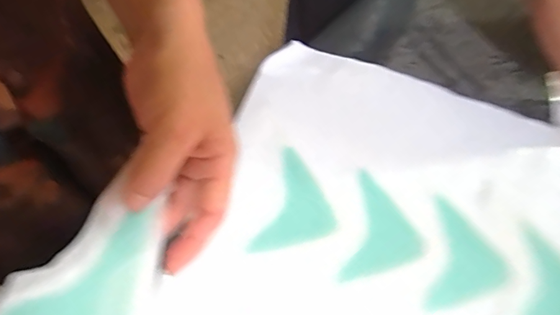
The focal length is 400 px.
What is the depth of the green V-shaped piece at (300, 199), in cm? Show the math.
Edges: (292, 147), (252, 253)
Real size: about 11.0 cm
Size in the image = sqrt((292 - 252)^2 + (253 - 147)^2) = 113 px
Depth = focal length * real size / size in the image = 400 * 11.0 / 113 = 38.9 cm
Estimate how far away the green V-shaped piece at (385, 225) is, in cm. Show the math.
Edges: (364, 170), (364, 276)
Real size: about 10.1 cm
Size in the image = 276 - 170 = 106 px
Depth = focal length * real size / size in the image = 400 * 10.1 / 106 = 38.1 cm
